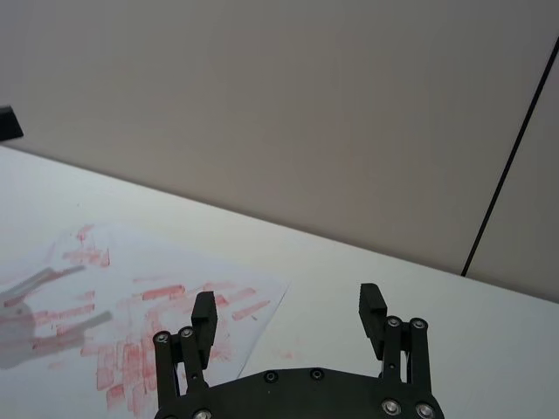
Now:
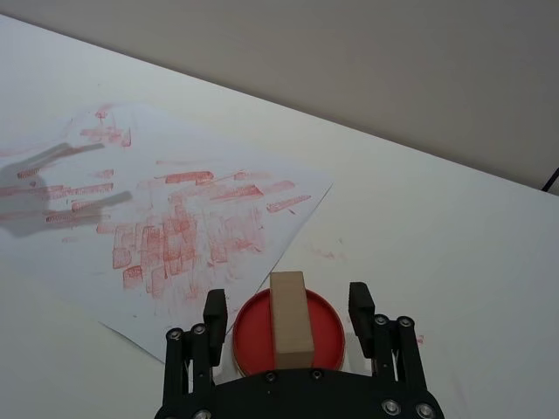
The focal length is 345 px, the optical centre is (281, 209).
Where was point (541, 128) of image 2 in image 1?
[450, 227]
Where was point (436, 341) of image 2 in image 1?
out of view
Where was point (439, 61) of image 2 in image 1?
[365, 179]
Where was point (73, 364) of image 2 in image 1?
out of view
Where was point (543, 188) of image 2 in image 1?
[462, 273]
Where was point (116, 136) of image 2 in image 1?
[96, 257]
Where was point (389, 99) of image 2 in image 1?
[330, 208]
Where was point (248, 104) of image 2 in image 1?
[213, 216]
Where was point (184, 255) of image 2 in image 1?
hidden
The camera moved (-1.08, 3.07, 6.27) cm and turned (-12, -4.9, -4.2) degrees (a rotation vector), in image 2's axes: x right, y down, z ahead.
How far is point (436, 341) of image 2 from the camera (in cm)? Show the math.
Same point in image 1: out of view, so can't triangulate
Depth ≈ 21.7 cm
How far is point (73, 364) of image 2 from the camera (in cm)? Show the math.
Same point in image 1: out of view, so can't triangulate
Depth ≈ 19.0 cm
